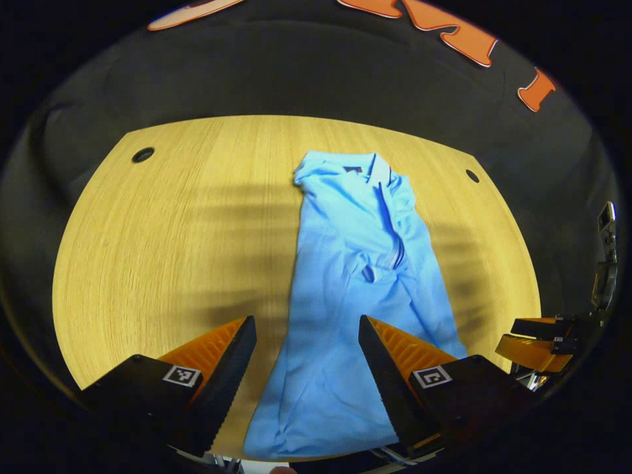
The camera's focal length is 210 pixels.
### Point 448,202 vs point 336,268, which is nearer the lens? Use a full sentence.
Out of point 448,202 and point 336,268, closest to the camera is point 336,268.

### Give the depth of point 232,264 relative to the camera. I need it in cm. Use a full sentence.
Point 232,264 sits 24.3 cm from the camera.

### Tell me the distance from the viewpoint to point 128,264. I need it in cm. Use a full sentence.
Relative to the camera, point 128,264 sits at a depth of 20.7 cm.

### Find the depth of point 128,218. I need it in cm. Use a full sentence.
Point 128,218 has a depth from the camera of 24.1 cm.

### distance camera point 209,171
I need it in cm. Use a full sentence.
Measured from the camera, point 209,171 is 31.9 cm away.

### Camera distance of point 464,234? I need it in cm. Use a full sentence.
Relative to the camera, point 464,234 sits at a depth of 35.4 cm.

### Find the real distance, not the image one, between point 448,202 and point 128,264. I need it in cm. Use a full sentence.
Point 448,202 and point 128,264 are 60.4 cm apart.

